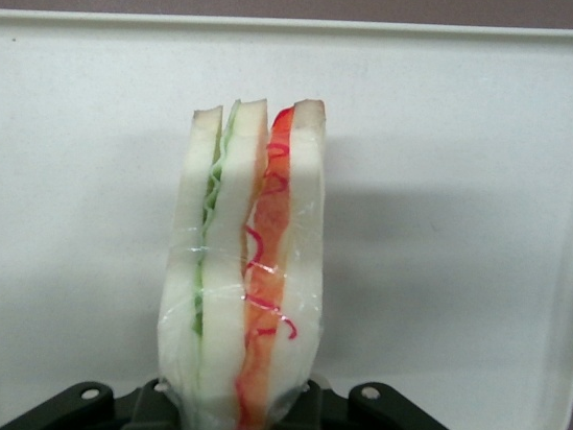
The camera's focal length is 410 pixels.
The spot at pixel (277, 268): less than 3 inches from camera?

No

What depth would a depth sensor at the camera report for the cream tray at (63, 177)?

8.4 inches

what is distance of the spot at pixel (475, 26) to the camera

8.7 inches

